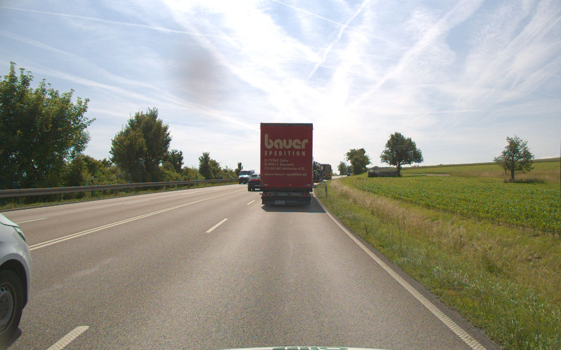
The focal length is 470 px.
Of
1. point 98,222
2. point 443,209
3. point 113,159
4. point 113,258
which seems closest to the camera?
point 113,258

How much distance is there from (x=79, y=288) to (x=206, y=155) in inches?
2725

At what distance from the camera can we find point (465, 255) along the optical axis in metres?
10.2

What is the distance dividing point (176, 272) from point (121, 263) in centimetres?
135

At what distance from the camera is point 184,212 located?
1935cm

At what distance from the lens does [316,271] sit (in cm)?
748

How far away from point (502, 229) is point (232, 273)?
14.9 metres

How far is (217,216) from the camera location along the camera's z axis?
57.1 feet

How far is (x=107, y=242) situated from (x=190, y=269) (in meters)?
3.93

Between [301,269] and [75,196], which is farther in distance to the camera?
[75,196]

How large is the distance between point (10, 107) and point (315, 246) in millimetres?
24291

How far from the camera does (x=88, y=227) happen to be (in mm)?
13802

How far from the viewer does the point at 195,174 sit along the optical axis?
6572cm

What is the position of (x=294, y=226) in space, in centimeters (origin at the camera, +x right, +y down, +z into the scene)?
(27, 156, 1426)

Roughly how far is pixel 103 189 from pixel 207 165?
43120 mm

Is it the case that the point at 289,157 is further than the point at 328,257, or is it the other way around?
the point at 289,157

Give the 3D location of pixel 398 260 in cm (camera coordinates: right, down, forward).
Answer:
(201, 149, 837)

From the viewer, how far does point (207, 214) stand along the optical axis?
18050 mm

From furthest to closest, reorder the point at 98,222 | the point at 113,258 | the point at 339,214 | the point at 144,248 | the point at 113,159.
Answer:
the point at 113,159, the point at 339,214, the point at 98,222, the point at 144,248, the point at 113,258

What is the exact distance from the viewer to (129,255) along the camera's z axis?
890cm

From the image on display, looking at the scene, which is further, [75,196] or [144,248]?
[75,196]

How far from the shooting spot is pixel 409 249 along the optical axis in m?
9.00

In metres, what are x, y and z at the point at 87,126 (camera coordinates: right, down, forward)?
(-13.01, -2.89, 31.04)
